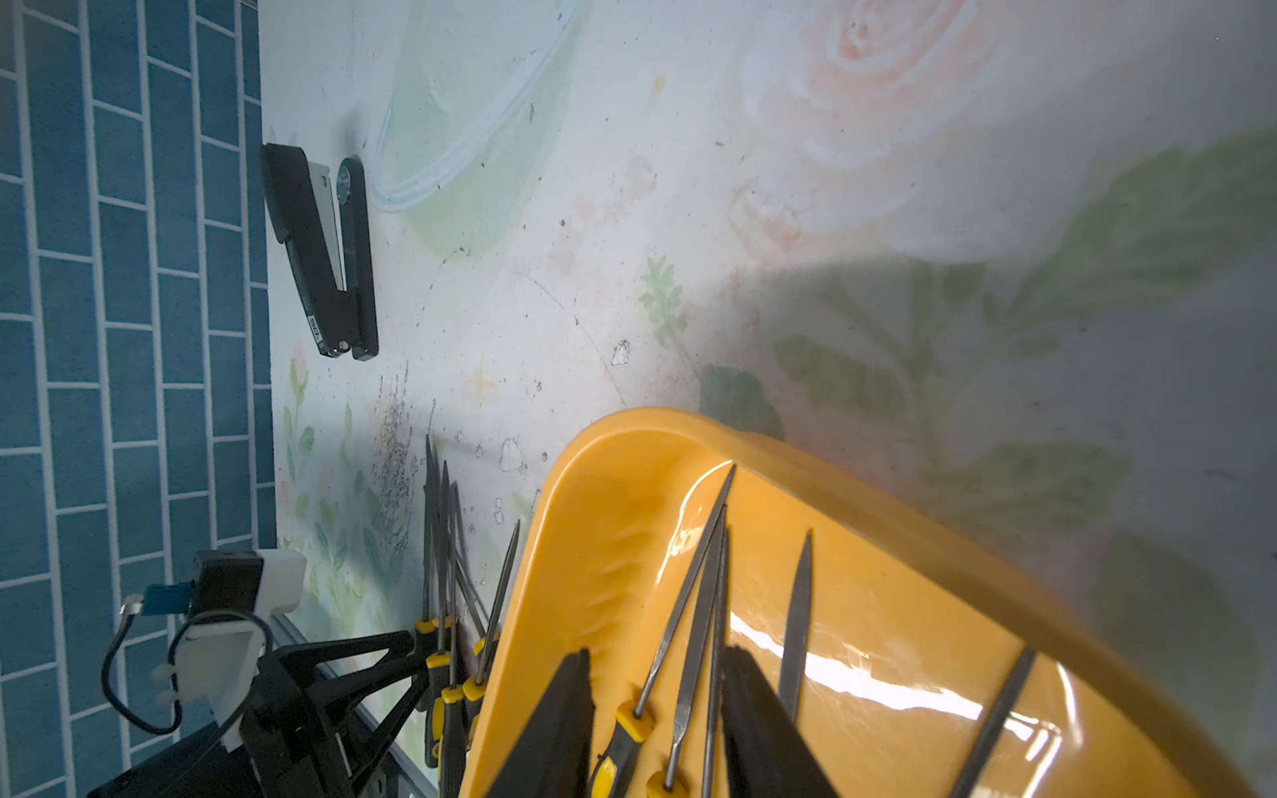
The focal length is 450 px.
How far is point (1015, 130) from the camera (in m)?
0.123
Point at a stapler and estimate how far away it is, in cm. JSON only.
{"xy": [330, 264], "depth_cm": 34.6}
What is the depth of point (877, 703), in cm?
14.5
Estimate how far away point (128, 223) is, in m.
0.492
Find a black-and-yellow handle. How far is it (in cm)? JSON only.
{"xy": [614, 771], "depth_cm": 19.6}
